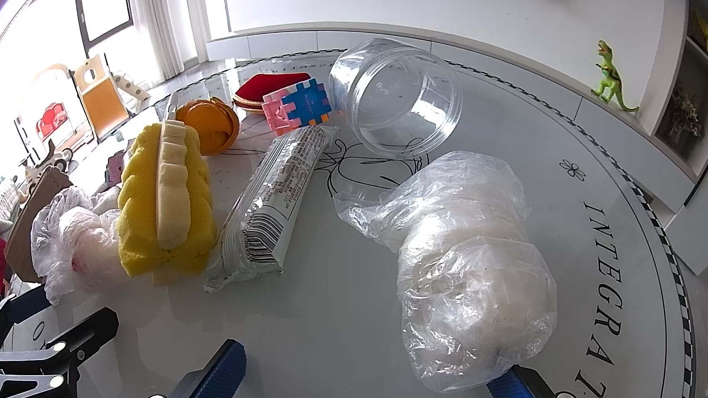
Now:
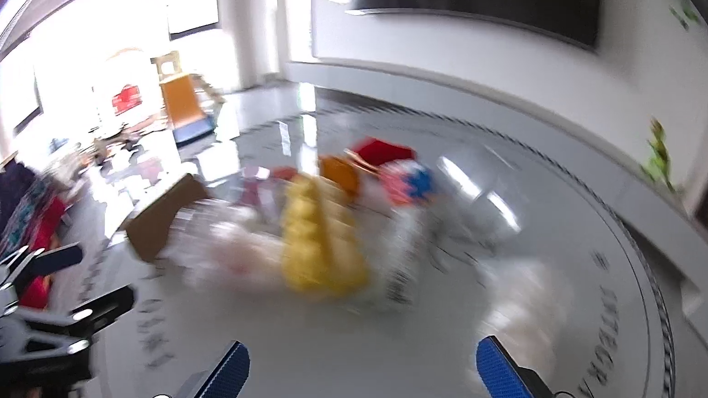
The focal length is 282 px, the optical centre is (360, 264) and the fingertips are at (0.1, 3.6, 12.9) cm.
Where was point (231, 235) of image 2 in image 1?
[72, 223]
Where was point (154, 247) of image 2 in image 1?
[29, 264]
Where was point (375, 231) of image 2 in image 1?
[248, 174]
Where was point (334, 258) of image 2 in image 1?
[158, 215]
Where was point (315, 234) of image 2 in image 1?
[131, 189]
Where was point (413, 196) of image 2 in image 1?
[296, 117]
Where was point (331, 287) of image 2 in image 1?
[170, 259]
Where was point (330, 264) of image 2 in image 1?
[155, 226]
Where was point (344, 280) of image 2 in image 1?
[179, 245]
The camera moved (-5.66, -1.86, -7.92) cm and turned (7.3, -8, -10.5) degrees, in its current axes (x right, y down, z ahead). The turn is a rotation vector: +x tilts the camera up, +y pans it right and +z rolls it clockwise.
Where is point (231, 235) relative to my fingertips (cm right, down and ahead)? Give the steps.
In image 1: (72, 223)
Lens distortion: too large to triangulate
Depth by eye ≈ 20.8 cm
Right of the camera ≈ -10.4 cm
Down from the camera ≈ -2.3 cm
Offset = (right, down, depth) - fingertips = (-10.4, -2.3, 20.8) - (0.1, 3.6, 12.9) = (-10.5, -5.9, 7.9) cm
Would the fingertips close on that exact spot? no
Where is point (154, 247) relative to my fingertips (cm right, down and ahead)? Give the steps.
In image 1: (29, 264)
Lens distortion: too large to triangulate
Depth by eye ≈ 22.3 cm
Right of the camera ≈ -20.3 cm
Down from the camera ≈ -1.7 cm
Offset = (right, down, depth) - fingertips = (-20.3, -1.7, 22.3) - (0.1, 3.6, 12.9) = (-20.4, -5.3, 9.4) cm
Would the fingertips close on that exact spot? no
